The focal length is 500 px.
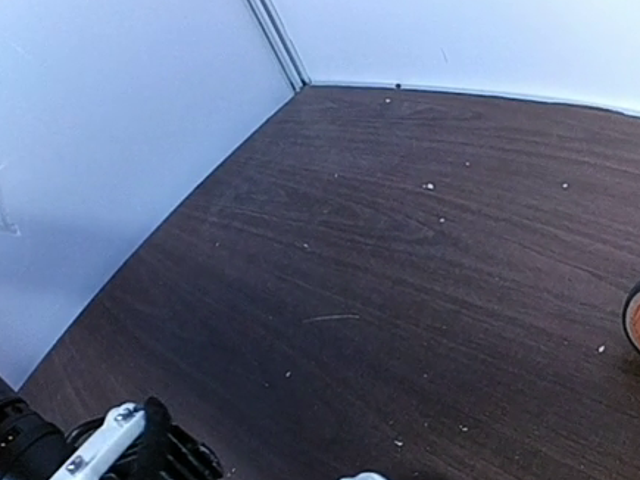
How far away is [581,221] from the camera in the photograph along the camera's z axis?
390mm

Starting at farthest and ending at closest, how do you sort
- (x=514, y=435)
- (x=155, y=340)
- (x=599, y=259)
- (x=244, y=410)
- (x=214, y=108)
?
(x=214, y=108)
(x=155, y=340)
(x=244, y=410)
(x=599, y=259)
(x=514, y=435)

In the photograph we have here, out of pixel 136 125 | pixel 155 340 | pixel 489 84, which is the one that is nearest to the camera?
pixel 155 340

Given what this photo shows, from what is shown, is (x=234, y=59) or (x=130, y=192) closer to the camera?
(x=130, y=192)

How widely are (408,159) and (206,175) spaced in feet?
1.079

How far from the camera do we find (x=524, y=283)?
1.224ft

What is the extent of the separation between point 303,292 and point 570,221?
0.253m

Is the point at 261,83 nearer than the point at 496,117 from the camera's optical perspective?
No

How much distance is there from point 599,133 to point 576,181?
83 mm

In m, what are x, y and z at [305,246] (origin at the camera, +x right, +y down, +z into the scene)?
(-0.015, 0.007, 0.519)

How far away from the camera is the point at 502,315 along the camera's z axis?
36.1 cm

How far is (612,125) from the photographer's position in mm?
455

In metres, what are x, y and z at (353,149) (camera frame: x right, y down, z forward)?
(0.041, -0.112, 0.613)

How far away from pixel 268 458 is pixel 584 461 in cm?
23.2

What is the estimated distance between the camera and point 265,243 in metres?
0.553

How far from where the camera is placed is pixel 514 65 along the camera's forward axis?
55.0 cm

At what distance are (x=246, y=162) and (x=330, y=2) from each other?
0.875 ft

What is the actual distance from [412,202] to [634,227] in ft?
0.718

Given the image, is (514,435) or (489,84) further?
(489,84)

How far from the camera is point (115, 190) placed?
0.697 meters

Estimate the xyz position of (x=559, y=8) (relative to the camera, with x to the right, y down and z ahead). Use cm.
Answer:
(24.8, -25.4, 45.3)

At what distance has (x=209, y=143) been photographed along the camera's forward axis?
31.24 inches

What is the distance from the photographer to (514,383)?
1.047ft
